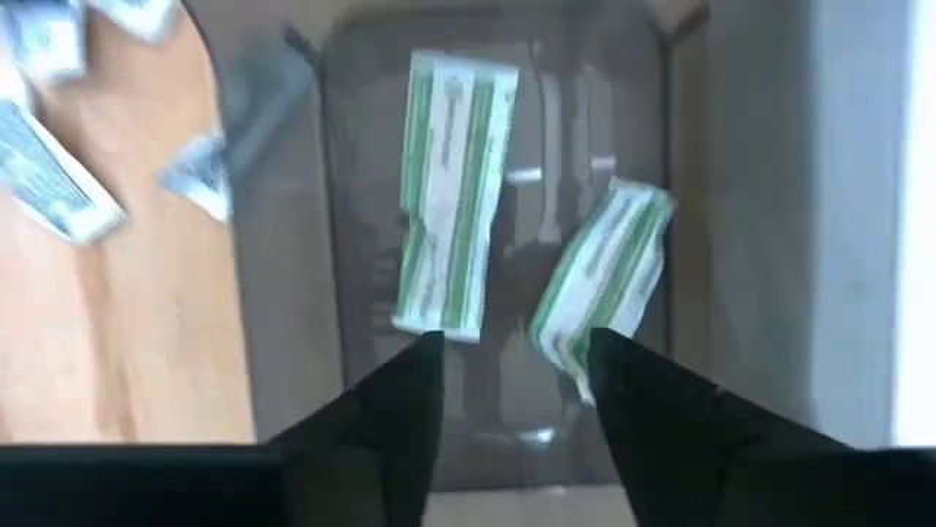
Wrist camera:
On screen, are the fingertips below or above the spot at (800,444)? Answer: Above.
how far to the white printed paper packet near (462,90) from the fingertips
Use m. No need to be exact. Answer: 0.09 m.
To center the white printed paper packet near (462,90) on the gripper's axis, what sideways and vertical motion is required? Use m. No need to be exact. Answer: 0.01 m to the left, 0.06 m up.
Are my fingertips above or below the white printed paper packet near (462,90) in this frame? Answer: Below.
